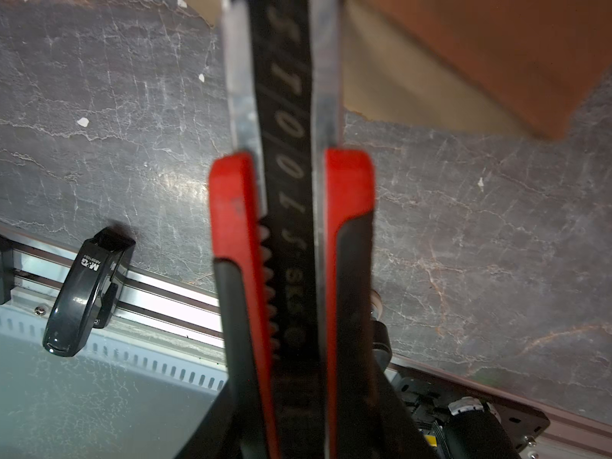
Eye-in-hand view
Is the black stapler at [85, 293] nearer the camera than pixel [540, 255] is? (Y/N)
Y
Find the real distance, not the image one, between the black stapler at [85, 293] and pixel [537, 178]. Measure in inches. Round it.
approx. 15 in
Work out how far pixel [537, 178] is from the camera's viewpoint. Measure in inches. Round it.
approx. 8 in
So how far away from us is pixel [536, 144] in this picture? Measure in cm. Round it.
approx. 20 cm
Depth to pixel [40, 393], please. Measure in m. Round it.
approx. 0.31 m
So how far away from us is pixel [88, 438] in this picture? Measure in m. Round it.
approx. 0.34 m
